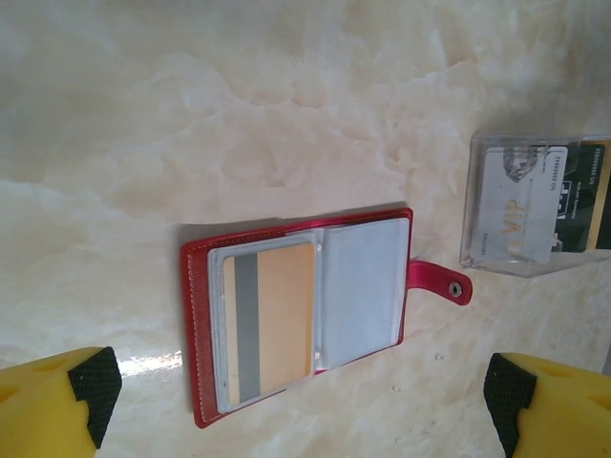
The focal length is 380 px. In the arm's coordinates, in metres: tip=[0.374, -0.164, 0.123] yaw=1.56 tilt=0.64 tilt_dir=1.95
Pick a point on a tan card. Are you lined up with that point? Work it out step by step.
Tan card: at (278, 320)
Going straight down, the gripper lands at: (178, 264)
Gap right in the picture ≈ 0.051 m
Gap up in the picture ≈ -0.039 m
Picture right, in the arm's axes = (cos(yaw), sin(yaw)) = (cos(1.56), sin(1.56)) = (0.011, 1.000)
Picture up, in the arm's axes = (-sin(yaw), cos(yaw)) = (-1.000, 0.011)
Move = gap right × picture right + gap up × picture up = 0.051 × (0.011, 1.000) + (-0.039) × (-1.000, 0.011) = (0.040, 0.051) m
Goal = tip + move = (0.374, -0.164) + (0.040, 0.051) = (0.414, -0.113) m
Distance to move = √(0.040² + 0.051²) = 0.065 m
Lined up (within 0.02 m)? 0.065 ≥ 0.02, so no
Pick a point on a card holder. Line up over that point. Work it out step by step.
Card holder: at (301, 316)
Going straight down, the gripper lands at: (178, 264)
Gap right in the picture ≈ 0.066 m
Gap up in the picture ≈ -0.041 m
Picture right, in the arm's axes = (cos(yaw), sin(yaw)) = (cos(1.56), sin(1.56)) = (0.011, 1.000)
Picture up, in the arm's axes = (-sin(yaw), cos(yaw)) = (-1.000, 0.011)
Move = gap right × picture right + gap up × picture up = 0.066 × (0.011, 1.000) + (-0.041) × (-1.000, 0.011) = (0.042, 0.066) m
Goal = tip + move = (0.374, -0.164) + (0.042, 0.066) = (0.416, -0.098) m
Distance to move = √(0.042² + 0.066²) = 0.078 m
Already lined up (within 0.02 m)? 0.078 ≥ 0.02, so no
